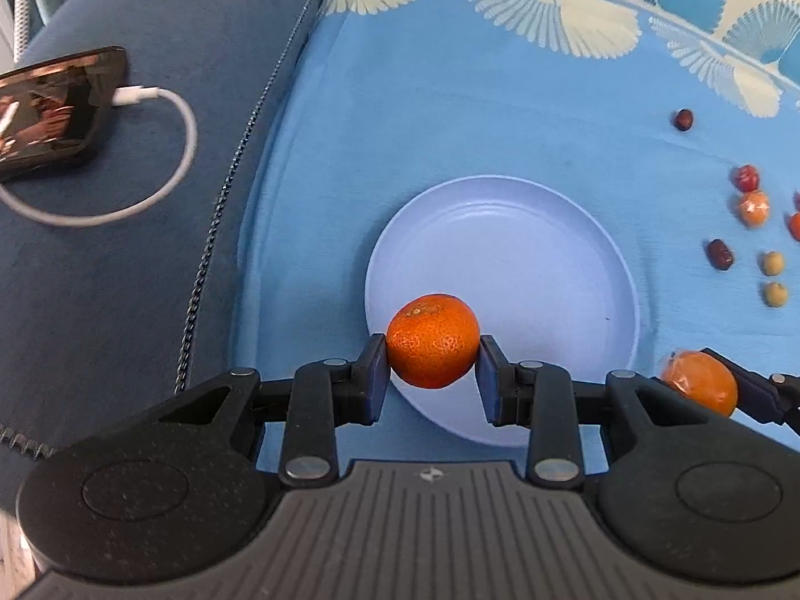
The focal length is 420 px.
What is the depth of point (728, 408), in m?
0.14
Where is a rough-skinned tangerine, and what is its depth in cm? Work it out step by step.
Location: (432, 340)
Edge pixels: (432, 294), (432, 389)
Apparent span = 389 − 294 = 95 px
Physical span ≈ 3.2 cm
Distance from the camera = focal length × physical span ÷ apparent span = 420 × 3.2 ÷ 95 = 14.1 cm
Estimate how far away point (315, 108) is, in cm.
34.9
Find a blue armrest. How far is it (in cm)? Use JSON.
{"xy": [162, 32], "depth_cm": 19.7}
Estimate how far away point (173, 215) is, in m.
0.20
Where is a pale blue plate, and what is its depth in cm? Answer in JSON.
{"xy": [504, 249], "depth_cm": 31.4}
